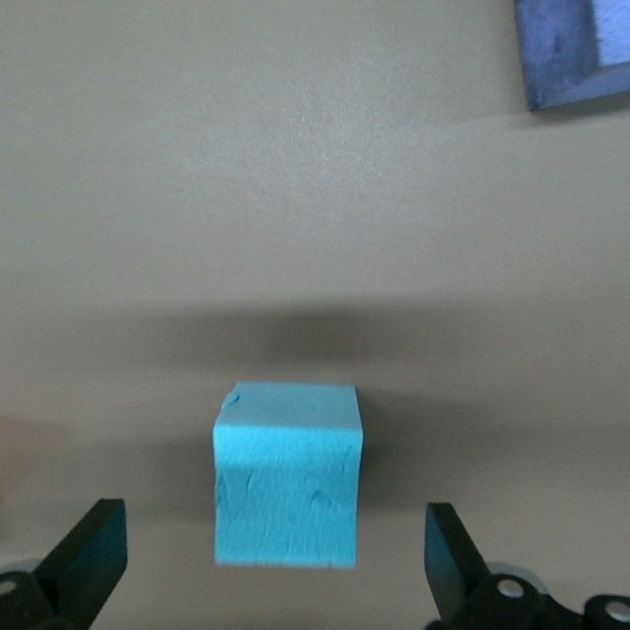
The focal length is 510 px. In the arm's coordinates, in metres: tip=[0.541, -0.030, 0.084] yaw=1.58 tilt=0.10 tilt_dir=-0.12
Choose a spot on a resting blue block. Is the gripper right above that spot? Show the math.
Resting blue block: at (286, 440)
Where the gripper would land: (284, 465)
Error right in the picture ~ 0.001 m
Error up in the picture ~ 0.010 m
Picture right, in the arm's axes = (cos(yaw), sin(yaw)) = (cos(1.58), sin(1.58)) = (-0.009, 1.000)
Picture up, in the arm's axes = (-sin(yaw), cos(yaw)) = (-1.000, -0.009)
Move = error right * picture right + error up * picture up = 0.001 * (-0.009, 1.000) + 0.010 * (-1.000, -0.009) = (-0.010, 0.001) m
New position = tip + move = (0.541, -0.030) + (-0.010, 0.001) = (0.531, -0.029) m
Length of the move = sqrt((-0.010)**2 + 0.001**2) = 0.010 m
Lined up (within 0.02 m)? 0.010 < 0.02, so yes
